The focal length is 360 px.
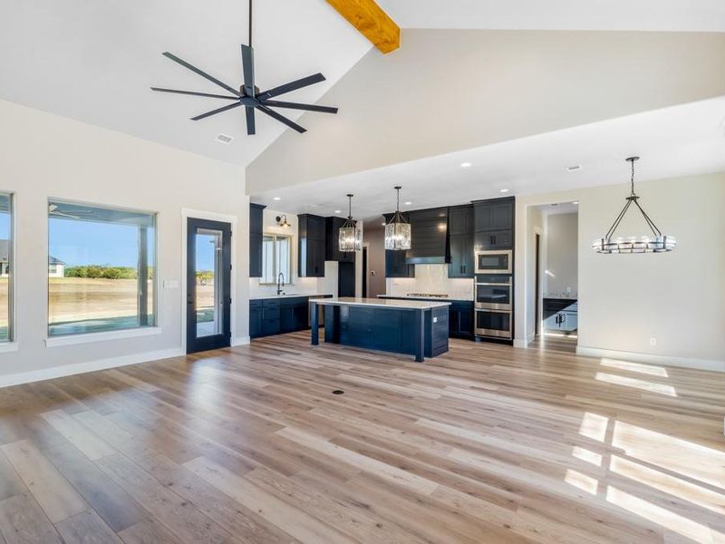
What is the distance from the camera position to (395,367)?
528 centimetres

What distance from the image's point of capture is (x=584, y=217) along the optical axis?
6333 millimetres

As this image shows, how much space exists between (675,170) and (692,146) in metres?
1.21

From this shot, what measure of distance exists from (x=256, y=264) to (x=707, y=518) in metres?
7.08

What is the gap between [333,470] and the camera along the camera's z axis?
8.17ft

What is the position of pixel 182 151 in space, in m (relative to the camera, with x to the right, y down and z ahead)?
(-2.93, -1.95, 5.80)

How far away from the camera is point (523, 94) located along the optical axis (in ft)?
12.9

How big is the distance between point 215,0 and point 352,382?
454 centimetres

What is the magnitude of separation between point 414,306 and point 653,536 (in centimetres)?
398

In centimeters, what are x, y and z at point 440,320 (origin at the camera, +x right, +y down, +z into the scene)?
(131, 82, 621)

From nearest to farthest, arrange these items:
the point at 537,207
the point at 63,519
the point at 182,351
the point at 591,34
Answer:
the point at 63,519
the point at 591,34
the point at 182,351
the point at 537,207

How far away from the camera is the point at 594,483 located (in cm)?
242

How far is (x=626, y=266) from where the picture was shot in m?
6.01

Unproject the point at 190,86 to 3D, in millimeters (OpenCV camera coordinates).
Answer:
(-2242, -2411, 4646)

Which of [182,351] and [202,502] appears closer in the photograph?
[202,502]

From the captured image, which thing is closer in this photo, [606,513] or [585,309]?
[606,513]

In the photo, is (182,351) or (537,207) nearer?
(182,351)

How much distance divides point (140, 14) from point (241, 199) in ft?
10.9

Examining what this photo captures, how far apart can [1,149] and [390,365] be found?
18.2 feet

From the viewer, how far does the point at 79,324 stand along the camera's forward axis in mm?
4857

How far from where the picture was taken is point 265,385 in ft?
14.2

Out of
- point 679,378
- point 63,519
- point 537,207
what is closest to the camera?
point 63,519

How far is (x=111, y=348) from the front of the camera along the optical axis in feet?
16.5
